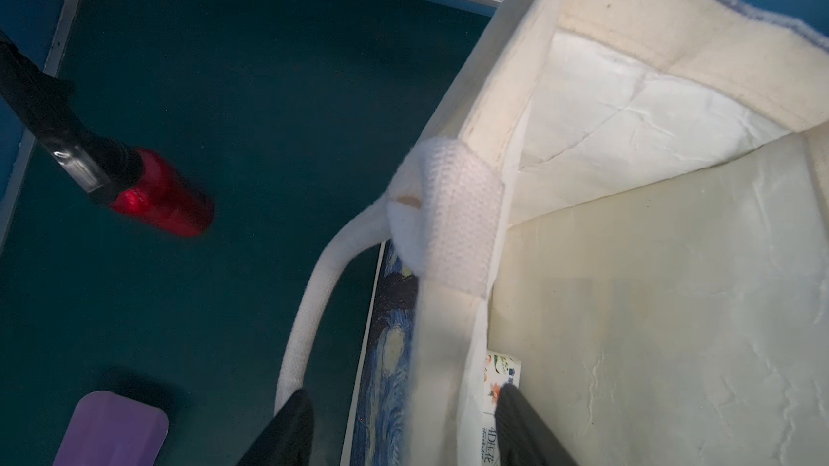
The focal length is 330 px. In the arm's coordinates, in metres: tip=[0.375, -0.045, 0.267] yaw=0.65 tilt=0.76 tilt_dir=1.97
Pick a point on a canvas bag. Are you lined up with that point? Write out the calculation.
Canvas bag: at (626, 211)
Where the gripper would land, going straight down: (405, 388)
Error right in the picture ≈ 0.176 m
Error up in the picture ≈ 0.077 m
Picture right, in the arm's axes = (cos(yaw), sin(yaw)) = (cos(0.65), sin(0.65)) = (0.796, 0.605)
Picture up, in the arm's axes = (-sin(yaw), cos(yaw)) = (-0.605, 0.796)
Move = error right * picture right + error up * picture up = 0.176 * (0.796, 0.605) + 0.077 * (-0.605, 0.796) = (0.094, 0.168) m
New position = tip + move = (0.375, -0.045) + (0.094, 0.168) = (0.469, 0.123) m
Distance to move = sqrt(0.094^2 + 0.168^2) = 0.193 m
Lined up (within 0.02 m)? 0.193 >= 0.02, so no
